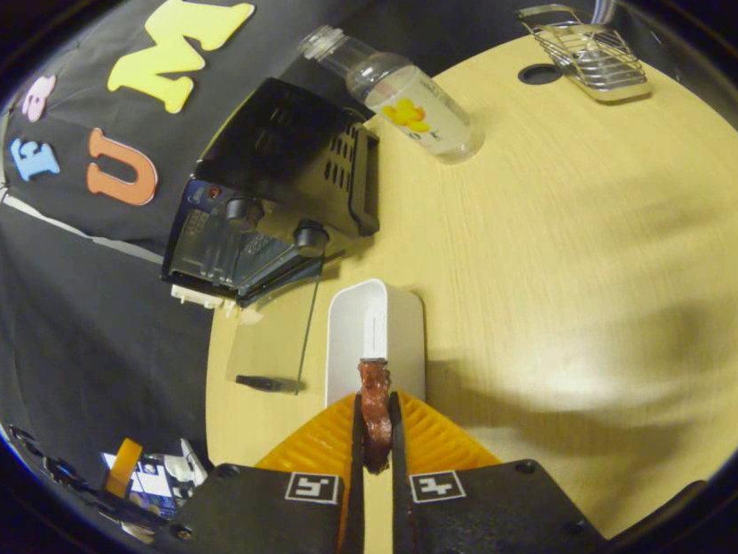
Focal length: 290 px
Operator: How far is the point at x=321, y=388 from me, looking through this camera? [mm]
Robot: Approximately 297 mm
Operator: What's the z-distance of the wooden table near x=602, y=224 from the camera? [mm]
Robot: Approximately 137 mm
Operator: What's the camera depth reading for the white tray near x=398, y=327? [mm]
Robot: Approximately 193 mm
Operator: For my depth test, please say which of the electric oven near x=284, y=183 and the food near x=375, y=411 is the farther object.
Robot: The electric oven
Operator: Which object has the greater depth, the point at x=252, y=474 or the point at x=240, y=254?
Robot: The point at x=240, y=254
Operator: How far is it from the white tray near x=398, y=327 over to the wooden table near x=602, y=224? [mm]
Robot: Approximately 162 mm
Operator: From the camera's point of view, which is nearer: the point at x=560, y=369 or the point at x=339, y=95?
Robot: The point at x=560, y=369
Operator: Going by depth from the camera, is the point at x=161, y=152 the nearer one relative to the point at x=510, y=467?
Robot: No
